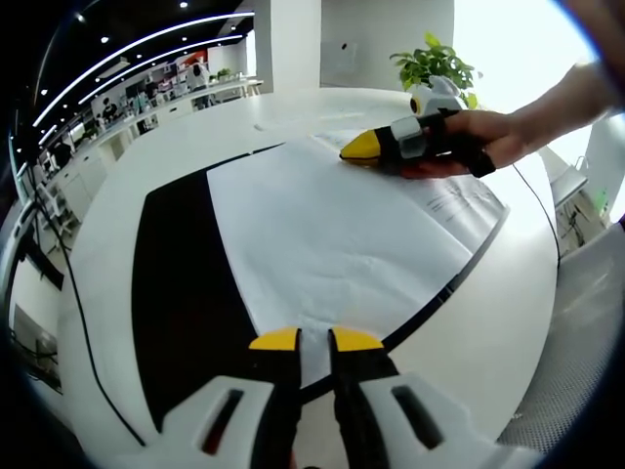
* **the surface at (240, 173) / the surface at (330, 400) distance:** 26.7 centimetres
* **sensor-to-surface at (240, 173) distance:** 25.6 centimetres
* **the surface at (341, 179) farther than the surface at (340, 289) by:** 9.0 centimetres
